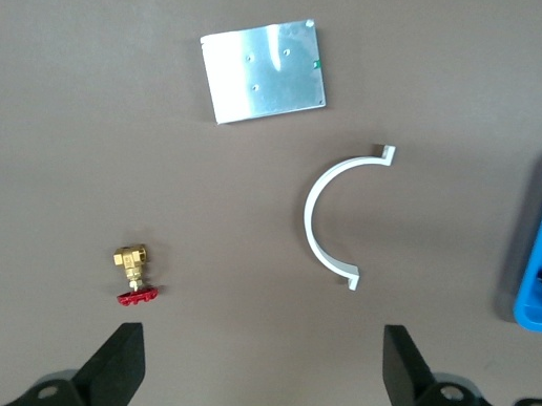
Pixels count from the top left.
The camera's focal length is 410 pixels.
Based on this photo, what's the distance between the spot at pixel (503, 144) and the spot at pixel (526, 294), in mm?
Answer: 210 millimetres
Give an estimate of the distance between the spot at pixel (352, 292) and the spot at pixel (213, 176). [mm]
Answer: 253 millimetres
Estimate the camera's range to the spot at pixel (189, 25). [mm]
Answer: 488 millimetres
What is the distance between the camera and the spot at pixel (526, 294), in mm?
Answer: 545 millimetres
